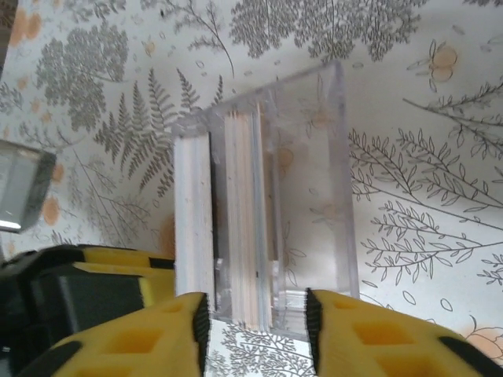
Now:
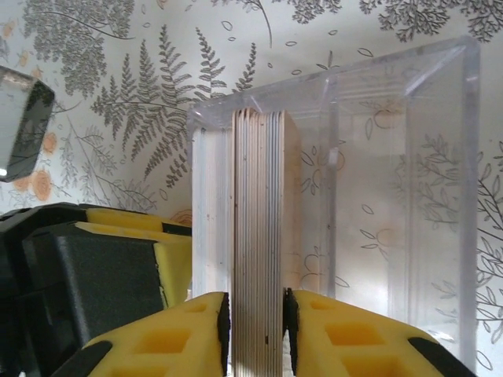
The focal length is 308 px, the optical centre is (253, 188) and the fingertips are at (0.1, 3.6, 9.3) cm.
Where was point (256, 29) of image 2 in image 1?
[222, 65]
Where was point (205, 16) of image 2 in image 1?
[183, 59]
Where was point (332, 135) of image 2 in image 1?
[281, 137]
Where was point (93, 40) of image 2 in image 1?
[94, 85]
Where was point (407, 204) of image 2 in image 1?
[341, 184]
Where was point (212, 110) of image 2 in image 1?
[190, 120]
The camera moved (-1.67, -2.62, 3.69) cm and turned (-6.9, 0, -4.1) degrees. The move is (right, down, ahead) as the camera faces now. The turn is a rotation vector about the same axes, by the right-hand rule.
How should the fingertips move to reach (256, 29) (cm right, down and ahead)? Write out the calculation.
In image 1: (222, 65)
Lens distortion: small
With the camera's turn undone = (222, 65) rotated by (6.9, 0, 4.1) degrees = (231, 18)
Disparity in x = 231 - 256 = -25 px
Pixels from centre = 231 - 253 = -22 px
Depth = (focal length * move right - pixels from centre * move ahead) / disparity = (308 * (-1.67) - (-22) * 3.69) / (-25) = (-514.36 - (-81.18)) / (-25) = -433.18 / (-25) = 17.3 cm
Right of the camera = (x - centre x) * depth / focal length = (256 - 253) * 17.3 / 308 = 0.2 cm
Down from the camera = (y - centre y) * depth / focal length = (29 - 188) * 17.3 / 308 = -8.9 cm
Offset = (right, down, depth) - fingertips = (0.2, -8.9, 17.3) - (0.1, 3.6, 9.3) = (0.1, -12.5, 8.0) cm
Between the fingers? no
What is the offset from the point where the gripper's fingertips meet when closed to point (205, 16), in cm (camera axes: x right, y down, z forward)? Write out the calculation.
In image 1: (183, 59)
Lens distortion: small
With the camera's turn undone = (183, 59) rotated by (6.9, 0, 4.1) degrees = (190, 8)
Disparity in x = 190 - 205 = -15 px
Pixels from centre = 190 - 253 = -63 px
Depth = (focal length * move right - pixels from centre * move ahead) / disparity = (308 * (-1.67) - (-63) * 3.69) / (-15) = (-514.36 - (-232.47)) / (-15) = -281.89 / (-15) = 18.8 cm
Right of the camera = (x - centre x) * depth / focal length = (205 - 253) * 18.8 / 308 = -2.9 cm
Down from the camera = (y - centre y) * depth / focal length = (16 - 188) * 18.8 / 308 = -10.5 cm
Offset = (right, down, depth) - fingertips = (-2.9, -10.5, 18.8) - (0.1, 3.6, 9.3) = (-3.0, -14.1, 9.5) cm
Between the fingers? no
